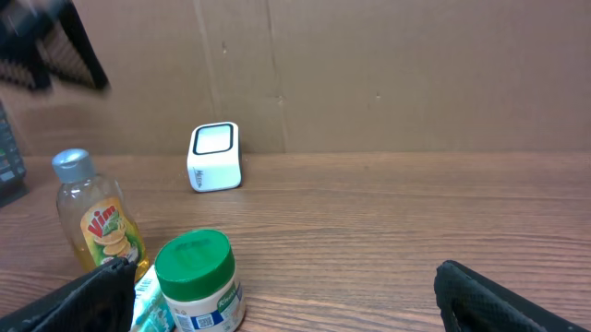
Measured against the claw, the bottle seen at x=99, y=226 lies left.
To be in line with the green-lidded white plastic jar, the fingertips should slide eight centimetres left.
